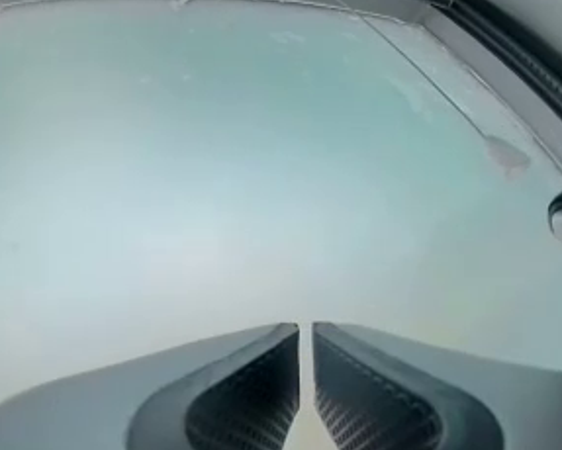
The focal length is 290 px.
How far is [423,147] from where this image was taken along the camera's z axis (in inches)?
10.53

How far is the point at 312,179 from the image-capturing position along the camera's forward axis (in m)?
0.21

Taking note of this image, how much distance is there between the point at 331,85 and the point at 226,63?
113 mm

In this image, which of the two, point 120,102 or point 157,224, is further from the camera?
point 120,102

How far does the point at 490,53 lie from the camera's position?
38.3 cm

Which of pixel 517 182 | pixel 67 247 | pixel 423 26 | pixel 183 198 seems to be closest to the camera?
pixel 67 247

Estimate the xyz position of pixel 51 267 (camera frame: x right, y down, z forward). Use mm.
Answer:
(-125, 26, 142)

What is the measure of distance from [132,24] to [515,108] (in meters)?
0.57

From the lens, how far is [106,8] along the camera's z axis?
0.28 meters

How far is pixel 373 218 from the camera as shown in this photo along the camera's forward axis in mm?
207

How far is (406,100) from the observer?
1.011 feet

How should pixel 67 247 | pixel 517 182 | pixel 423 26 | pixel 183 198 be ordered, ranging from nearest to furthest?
pixel 67 247
pixel 183 198
pixel 517 182
pixel 423 26

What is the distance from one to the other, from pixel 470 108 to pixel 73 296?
1.546 ft

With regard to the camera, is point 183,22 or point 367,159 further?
point 183,22

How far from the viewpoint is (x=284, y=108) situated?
24.9 centimetres

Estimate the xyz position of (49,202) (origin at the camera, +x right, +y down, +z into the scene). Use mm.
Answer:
(-142, -10, 159)

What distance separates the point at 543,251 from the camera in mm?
231

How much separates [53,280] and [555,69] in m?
0.65

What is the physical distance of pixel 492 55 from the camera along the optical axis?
1.249 feet

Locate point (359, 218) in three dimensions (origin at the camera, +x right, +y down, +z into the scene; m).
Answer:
(0.055, -0.004, 0.204)

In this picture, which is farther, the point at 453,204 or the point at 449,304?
the point at 453,204

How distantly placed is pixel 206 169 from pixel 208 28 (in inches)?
8.64

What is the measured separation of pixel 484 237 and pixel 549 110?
1.025ft
